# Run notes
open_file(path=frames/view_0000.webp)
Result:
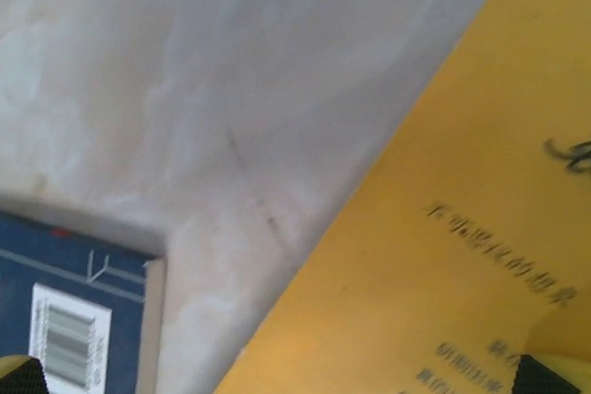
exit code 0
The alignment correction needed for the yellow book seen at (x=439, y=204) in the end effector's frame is 0.031 m right and 0.029 m up.
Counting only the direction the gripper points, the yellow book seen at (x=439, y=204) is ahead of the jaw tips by 0.017 m.
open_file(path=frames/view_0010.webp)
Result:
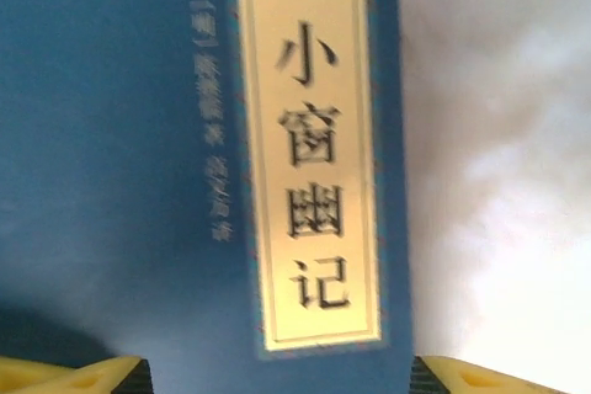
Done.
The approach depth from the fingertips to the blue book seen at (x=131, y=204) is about 0.031 m.
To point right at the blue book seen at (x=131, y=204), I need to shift 0.034 m left and 0.023 m up.
